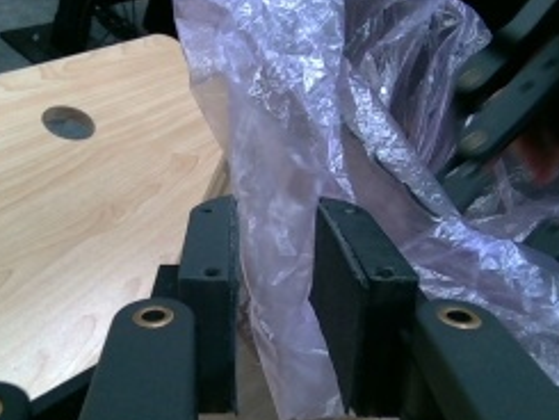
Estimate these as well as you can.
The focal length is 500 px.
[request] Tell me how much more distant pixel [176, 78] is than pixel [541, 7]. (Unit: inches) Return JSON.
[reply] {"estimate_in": 16.6}
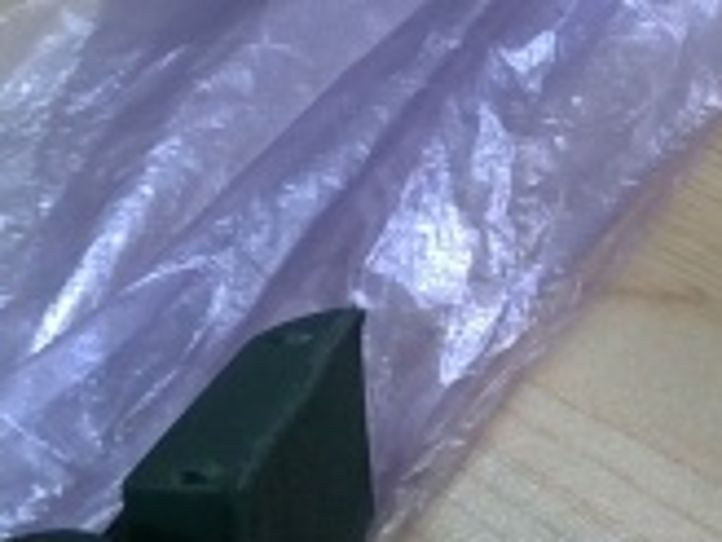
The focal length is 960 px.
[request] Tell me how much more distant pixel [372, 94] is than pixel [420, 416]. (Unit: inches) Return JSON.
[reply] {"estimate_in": 1.1}
